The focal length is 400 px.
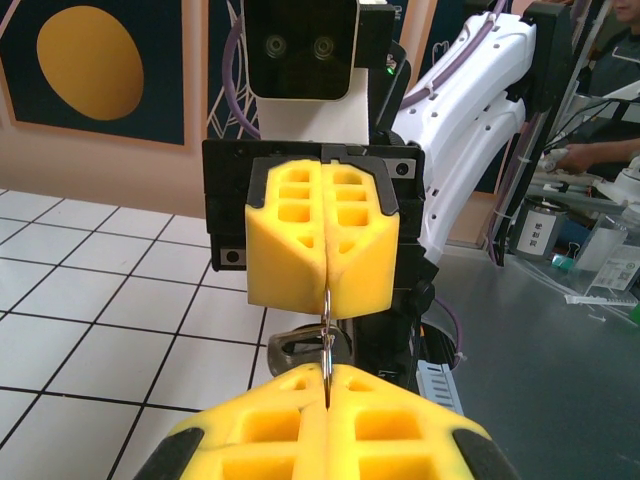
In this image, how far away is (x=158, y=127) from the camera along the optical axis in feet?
2.344

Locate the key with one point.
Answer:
(326, 332)

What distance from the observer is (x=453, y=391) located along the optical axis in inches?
18.21

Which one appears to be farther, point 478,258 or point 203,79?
point 478,258

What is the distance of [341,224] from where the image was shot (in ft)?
0.419

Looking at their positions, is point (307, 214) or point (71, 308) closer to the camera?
point (307, 214)

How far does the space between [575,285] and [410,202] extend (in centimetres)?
65.8

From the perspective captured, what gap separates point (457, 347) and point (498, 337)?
84mm

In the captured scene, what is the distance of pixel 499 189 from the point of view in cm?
73.8

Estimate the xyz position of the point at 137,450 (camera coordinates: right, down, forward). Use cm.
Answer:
(-16.2, 18.7, 35.2)

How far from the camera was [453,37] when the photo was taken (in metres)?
0.625

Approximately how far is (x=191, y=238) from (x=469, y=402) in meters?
0.482

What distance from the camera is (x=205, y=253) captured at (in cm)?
63.4

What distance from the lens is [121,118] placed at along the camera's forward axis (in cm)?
70.9

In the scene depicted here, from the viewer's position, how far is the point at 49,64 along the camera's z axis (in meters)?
0.668

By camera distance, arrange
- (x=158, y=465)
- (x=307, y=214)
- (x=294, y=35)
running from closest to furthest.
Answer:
(x=158, y=465), (x=307, y=214), (x=294, y=35)

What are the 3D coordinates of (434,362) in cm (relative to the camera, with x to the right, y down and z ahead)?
(15.0, 15.5, 50.7)

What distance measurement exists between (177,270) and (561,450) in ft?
1.732
